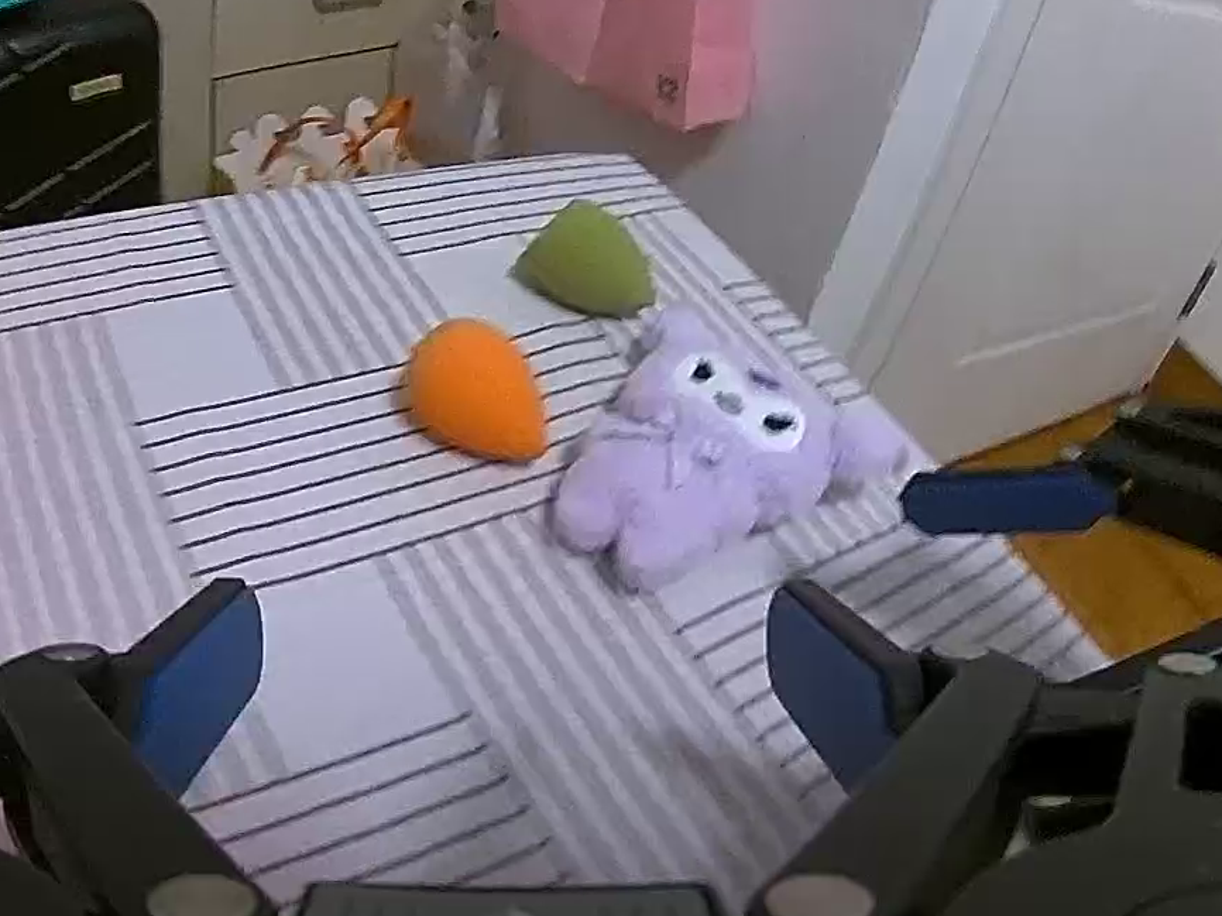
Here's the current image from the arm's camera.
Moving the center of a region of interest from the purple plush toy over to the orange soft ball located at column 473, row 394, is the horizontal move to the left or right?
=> left
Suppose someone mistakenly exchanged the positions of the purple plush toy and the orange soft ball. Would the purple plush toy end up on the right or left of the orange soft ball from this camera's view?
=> left
